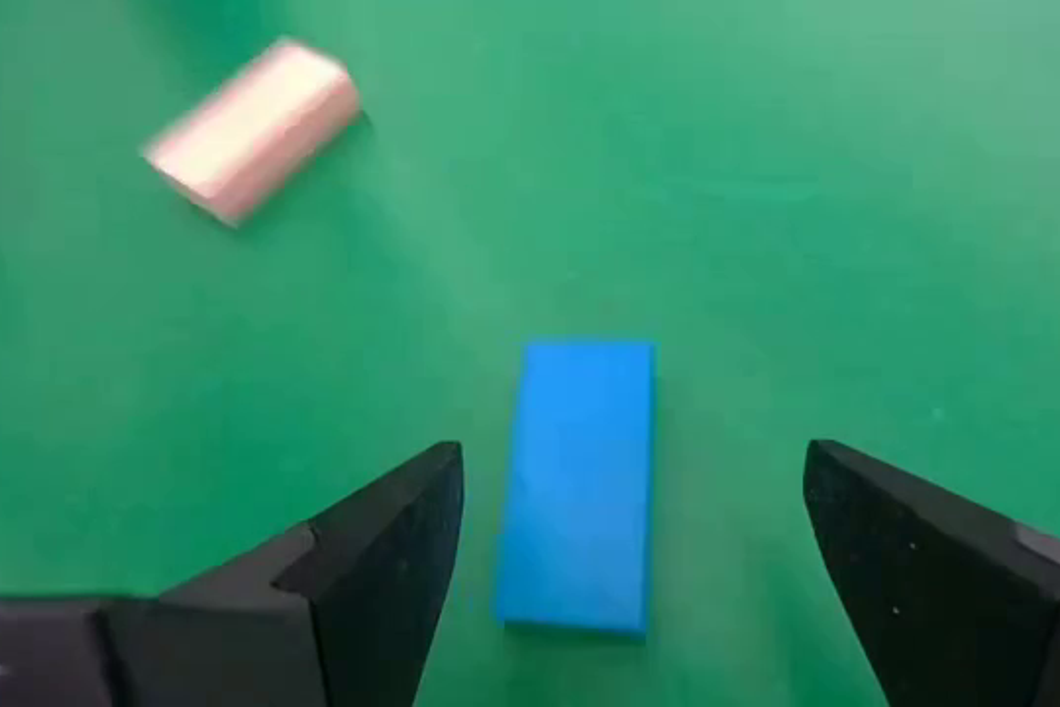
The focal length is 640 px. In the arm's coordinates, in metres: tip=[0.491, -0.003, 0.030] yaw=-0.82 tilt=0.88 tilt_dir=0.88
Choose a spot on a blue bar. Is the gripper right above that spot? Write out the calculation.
Blue bar: at (576, 482)
Going straight down, the gripper lands at: (637, 497)
Error right in the picture ~ -0.012 m
Error up in the picture ~ 0.003 m
Picture right, in the arm's axes = (cos(yaw), sin(yaw)) = (cos(-0.82), sin(-0.82)) = (0.682, -0.731)
Picture up, in the arm's axes = (-sin(yaw), cos(yaw)) = (0.731, 0.682)
Move = error right * picture right + error up * picture up = -0.012 * (0.682, -0.731) + 0.003 * (0.731, 0.682) = (-0.006, 0.011) m
New position = tip + move = (0.491, -0.003) + (-0.006, 0.011) = (0.485, 0.008) m
Length of the move = sqrt((-0.006)**2 + 0.011**2) = 0.013 m
Lined up (within 0.02 m)? 0.013 < 0.02, so yes
